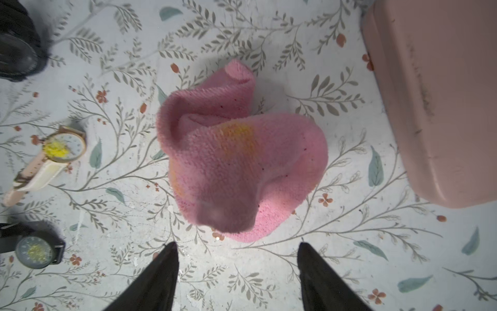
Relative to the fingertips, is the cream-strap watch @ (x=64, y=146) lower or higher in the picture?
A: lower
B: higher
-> B
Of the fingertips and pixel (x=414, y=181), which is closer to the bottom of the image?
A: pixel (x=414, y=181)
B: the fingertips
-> B
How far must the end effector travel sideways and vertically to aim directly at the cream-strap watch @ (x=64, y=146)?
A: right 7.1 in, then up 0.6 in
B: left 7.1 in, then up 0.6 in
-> B
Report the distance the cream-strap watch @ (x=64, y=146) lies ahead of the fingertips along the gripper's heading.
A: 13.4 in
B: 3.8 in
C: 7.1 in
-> B
